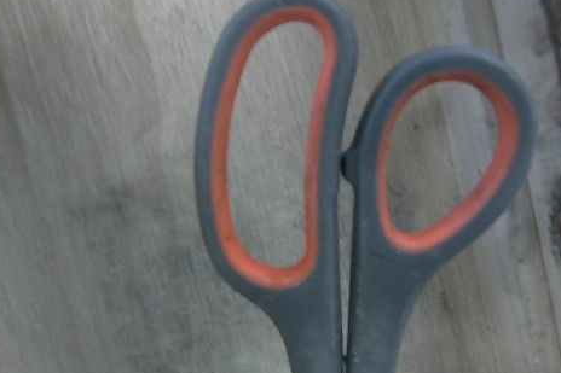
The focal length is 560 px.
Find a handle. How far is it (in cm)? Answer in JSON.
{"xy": [296, 295], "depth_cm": 14.0}
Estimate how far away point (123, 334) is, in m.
0.217
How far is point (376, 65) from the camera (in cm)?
21.1
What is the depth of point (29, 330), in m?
0.214
